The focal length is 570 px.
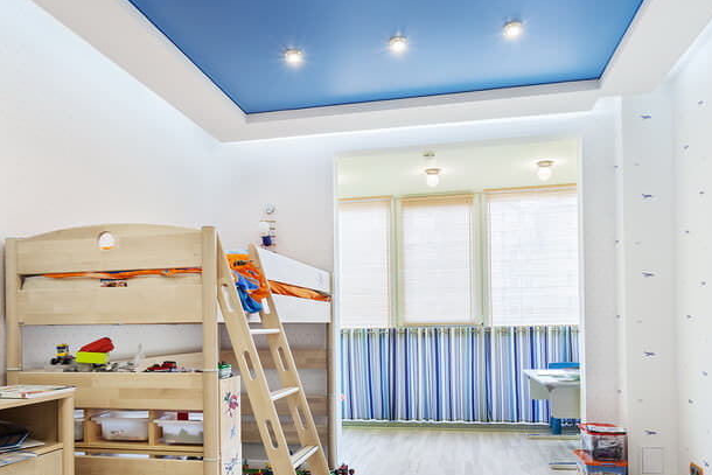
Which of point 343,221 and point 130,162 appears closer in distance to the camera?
point 130,162

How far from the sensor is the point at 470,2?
107 inches

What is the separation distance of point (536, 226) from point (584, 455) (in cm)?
276

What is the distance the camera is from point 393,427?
583 cm

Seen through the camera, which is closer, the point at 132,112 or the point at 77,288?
the point at 77,288

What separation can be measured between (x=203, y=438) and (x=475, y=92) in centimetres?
269

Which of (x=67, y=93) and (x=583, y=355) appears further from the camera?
(x=583, y=355)

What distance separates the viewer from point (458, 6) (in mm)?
2730

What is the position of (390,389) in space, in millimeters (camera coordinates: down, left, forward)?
(1622, -364, 5940)

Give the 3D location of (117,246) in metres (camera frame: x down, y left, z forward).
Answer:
(0.04, 0.97, 2.30)

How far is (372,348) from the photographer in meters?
6.06

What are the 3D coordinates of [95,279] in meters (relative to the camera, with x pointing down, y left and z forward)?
(0.18, 1.08, 2.33)

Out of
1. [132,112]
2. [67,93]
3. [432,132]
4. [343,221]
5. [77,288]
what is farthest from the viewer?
[343,221]

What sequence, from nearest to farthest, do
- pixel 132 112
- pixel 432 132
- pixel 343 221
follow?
1. pixel 132 112
2. pixel 432 132
3. pixel 343 221

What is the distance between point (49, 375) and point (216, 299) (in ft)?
2.68

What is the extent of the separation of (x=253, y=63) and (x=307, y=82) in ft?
1.29

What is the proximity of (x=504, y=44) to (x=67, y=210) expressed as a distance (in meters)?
2.41

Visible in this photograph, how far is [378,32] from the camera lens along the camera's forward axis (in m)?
2.94

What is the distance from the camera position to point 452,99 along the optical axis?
3.77 metres

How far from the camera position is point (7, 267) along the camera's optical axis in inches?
95.0

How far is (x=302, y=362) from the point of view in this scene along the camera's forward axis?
171 inches

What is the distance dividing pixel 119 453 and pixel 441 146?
3160mm

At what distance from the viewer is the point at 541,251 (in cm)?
587
